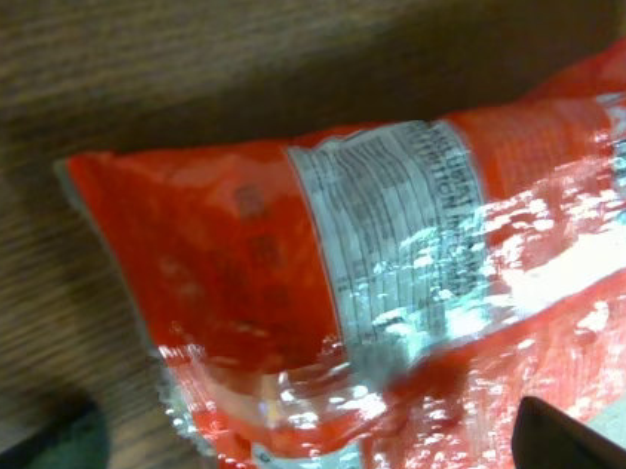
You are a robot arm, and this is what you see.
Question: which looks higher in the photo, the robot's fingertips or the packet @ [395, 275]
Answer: the packet @ [395, 275]

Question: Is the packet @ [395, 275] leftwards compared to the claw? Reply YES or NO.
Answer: NO

